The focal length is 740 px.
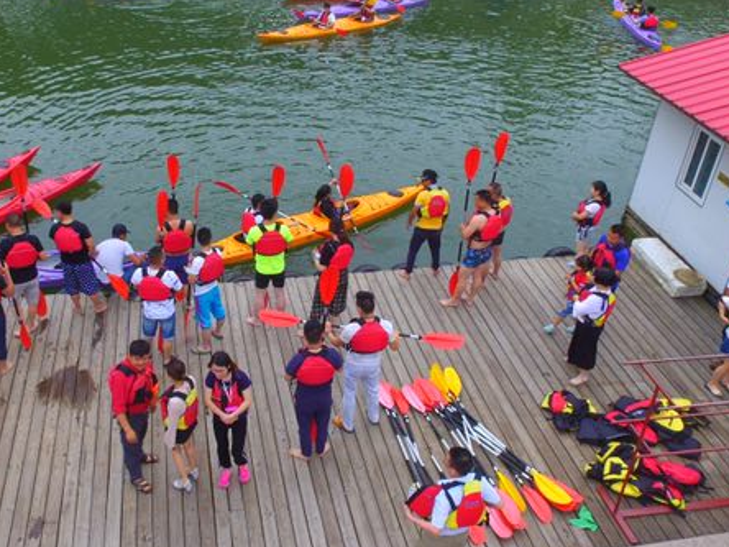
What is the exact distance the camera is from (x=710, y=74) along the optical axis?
1245cm

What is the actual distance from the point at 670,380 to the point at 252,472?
234 inches

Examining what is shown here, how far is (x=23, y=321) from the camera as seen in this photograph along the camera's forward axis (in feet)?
33.9

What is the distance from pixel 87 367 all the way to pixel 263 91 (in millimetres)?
13911

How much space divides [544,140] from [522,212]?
156 inches

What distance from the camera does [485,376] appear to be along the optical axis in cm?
1057

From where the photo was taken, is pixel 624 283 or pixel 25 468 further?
pixel 624 283

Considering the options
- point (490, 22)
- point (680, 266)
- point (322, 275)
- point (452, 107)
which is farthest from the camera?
point (490, 22)

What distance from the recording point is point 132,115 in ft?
66.5

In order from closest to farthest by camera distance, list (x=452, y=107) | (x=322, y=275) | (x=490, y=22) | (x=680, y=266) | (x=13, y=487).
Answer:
(x=13, y=487) → (x=322, y=275) → (x=680, y=266) → (x=452, y=107) → (x=490, y=22)

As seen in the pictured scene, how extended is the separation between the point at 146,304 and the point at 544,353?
569 centimetres

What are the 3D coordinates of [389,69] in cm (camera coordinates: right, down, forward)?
(78, -660, 2401)

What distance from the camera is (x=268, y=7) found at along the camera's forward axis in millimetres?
28464

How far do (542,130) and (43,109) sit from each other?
46.4 feet

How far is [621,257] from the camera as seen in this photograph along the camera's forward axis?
1053 centimetres

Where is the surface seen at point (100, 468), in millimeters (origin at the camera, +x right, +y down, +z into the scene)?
(-3092, 2288, 8488)

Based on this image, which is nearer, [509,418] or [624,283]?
[509,418]

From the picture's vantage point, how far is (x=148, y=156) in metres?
18.5

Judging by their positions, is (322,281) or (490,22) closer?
(322,281)

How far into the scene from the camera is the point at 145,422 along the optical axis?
774 centimetres

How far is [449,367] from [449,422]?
1.04 metres

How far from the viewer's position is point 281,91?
22.2 meters

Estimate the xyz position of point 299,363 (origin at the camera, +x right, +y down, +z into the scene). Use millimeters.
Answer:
(-681, 921, 7622)
